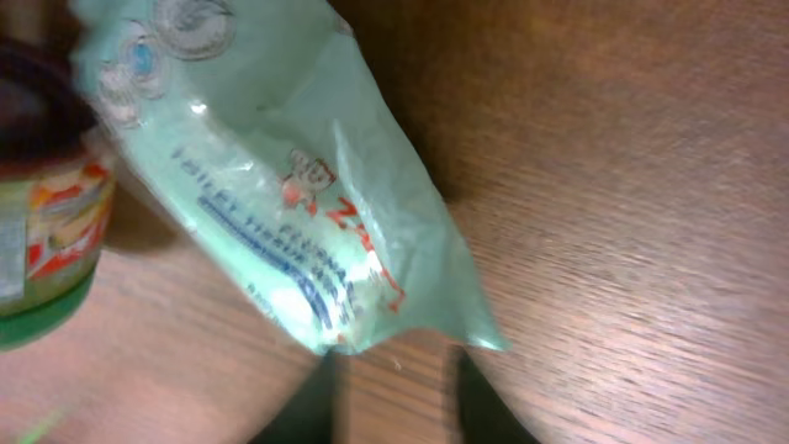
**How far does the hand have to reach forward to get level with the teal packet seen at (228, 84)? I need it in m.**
0.017 metres

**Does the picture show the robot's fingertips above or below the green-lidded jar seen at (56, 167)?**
below

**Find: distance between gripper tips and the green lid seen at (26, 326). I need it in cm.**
12.6 centimetres

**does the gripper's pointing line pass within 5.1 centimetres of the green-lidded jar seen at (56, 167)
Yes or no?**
no

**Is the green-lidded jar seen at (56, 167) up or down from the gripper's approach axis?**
up

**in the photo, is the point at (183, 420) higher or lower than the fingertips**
lower

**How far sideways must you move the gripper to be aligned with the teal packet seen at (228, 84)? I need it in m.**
left 0.035 metres

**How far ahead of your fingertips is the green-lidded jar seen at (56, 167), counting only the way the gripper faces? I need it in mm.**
39 millimetres

